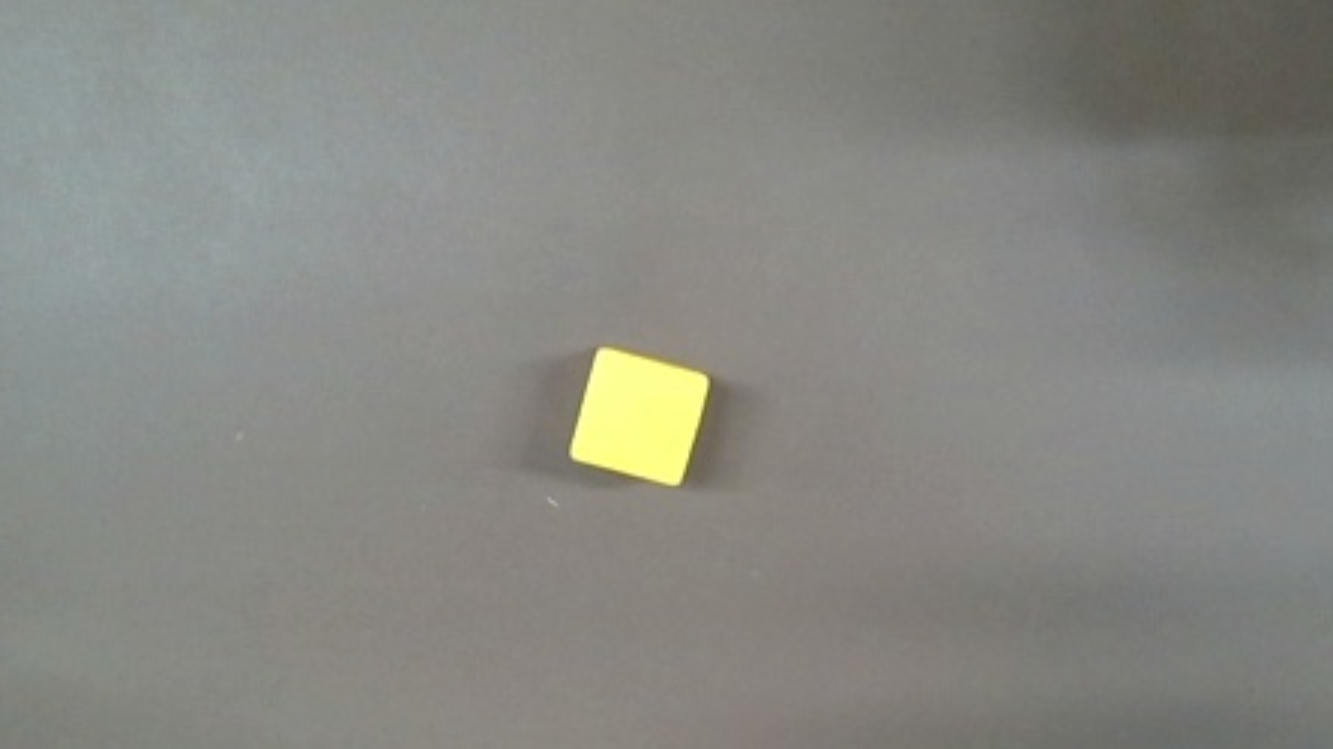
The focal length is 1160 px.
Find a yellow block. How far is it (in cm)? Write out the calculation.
Location: (636, 423)
Endpoints: (582, 401), (695, 432)
Span in the image = √((695 - 582)² + (432 - 401)²) = 117 px
True span ≈ 5.0 cm
Distance = focal length · true span / span in the image = 1160 · 5.0 / 117 = 49.6 cm
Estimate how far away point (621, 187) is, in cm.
52.7
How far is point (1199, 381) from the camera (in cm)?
54.2
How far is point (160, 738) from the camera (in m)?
0.57
